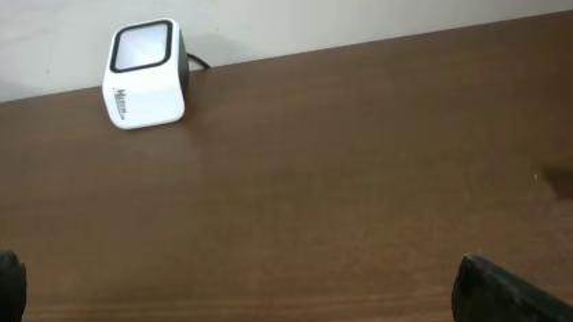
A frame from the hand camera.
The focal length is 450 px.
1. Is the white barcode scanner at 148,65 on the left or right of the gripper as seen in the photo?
Left.
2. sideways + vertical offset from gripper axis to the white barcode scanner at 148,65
Left: 10.4 centimeters / down: 9.0 centimeters.
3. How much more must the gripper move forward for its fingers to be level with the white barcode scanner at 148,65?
41.0 centimeters.
